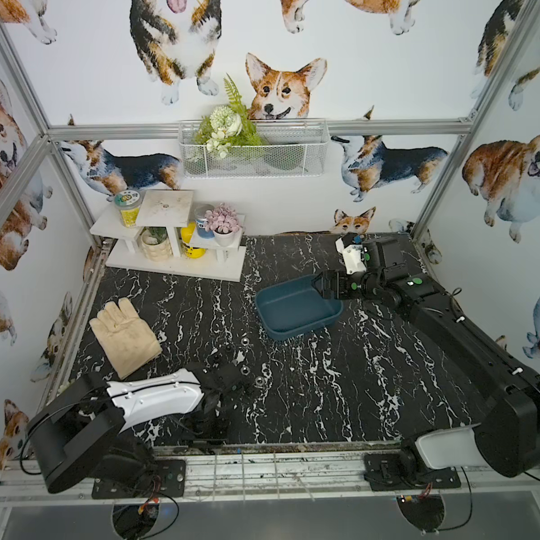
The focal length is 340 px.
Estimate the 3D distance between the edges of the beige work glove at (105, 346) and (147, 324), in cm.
12.9
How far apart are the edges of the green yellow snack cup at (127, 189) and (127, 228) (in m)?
0.118
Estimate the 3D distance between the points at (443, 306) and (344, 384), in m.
0.435
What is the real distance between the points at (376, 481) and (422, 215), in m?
0.873
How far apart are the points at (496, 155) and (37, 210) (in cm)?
123.8
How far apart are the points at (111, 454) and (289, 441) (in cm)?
43.6
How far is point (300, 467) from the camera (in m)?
0.771
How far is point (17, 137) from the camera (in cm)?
83.9
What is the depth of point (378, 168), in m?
1.079
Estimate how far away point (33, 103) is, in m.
0.866
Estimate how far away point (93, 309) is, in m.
1.050
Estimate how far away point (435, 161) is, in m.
1.059
